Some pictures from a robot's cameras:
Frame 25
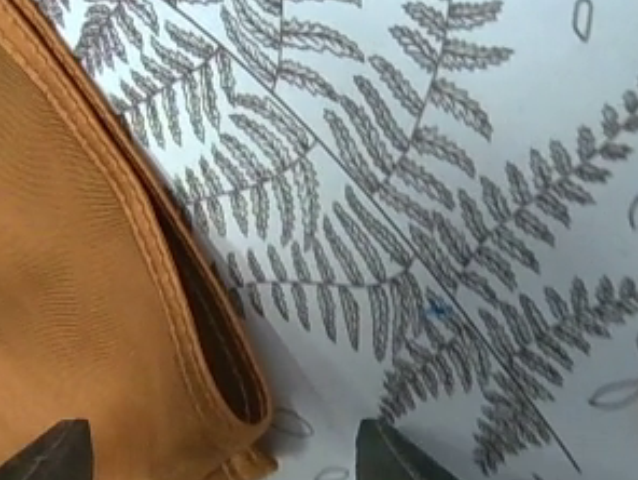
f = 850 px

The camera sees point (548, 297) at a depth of 5.0 inches.
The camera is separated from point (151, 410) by 7.0 inches.
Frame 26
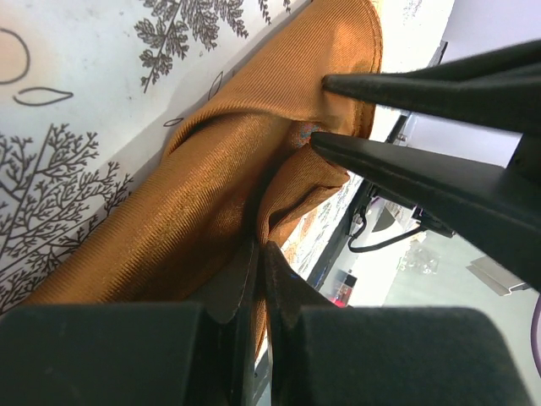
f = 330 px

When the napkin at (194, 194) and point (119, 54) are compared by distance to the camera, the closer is point (119, 54).
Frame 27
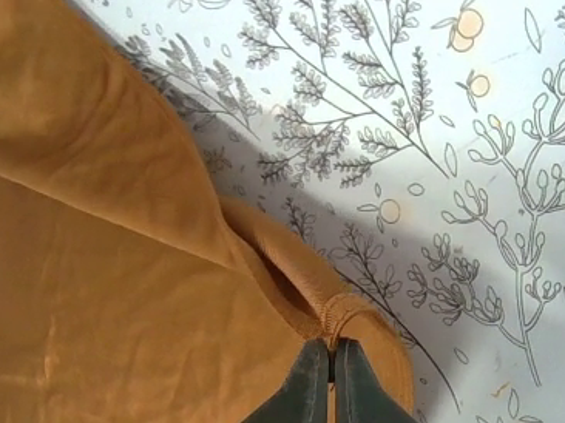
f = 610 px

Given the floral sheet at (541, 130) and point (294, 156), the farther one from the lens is point (294, 156).
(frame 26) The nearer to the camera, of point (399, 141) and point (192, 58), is point (192, 58).
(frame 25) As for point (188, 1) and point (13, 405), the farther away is point (13, 405).
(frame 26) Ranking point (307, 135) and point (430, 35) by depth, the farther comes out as point (430, 35).
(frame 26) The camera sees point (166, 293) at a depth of 3.9 inches.
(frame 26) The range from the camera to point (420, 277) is 104.0 inches.
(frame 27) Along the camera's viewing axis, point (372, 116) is 9.0 inches out.
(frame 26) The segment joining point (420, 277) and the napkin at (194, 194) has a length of 114.6 inches.
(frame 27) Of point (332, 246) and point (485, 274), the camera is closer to point (485, 274).
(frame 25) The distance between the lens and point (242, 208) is 6.1 inches.
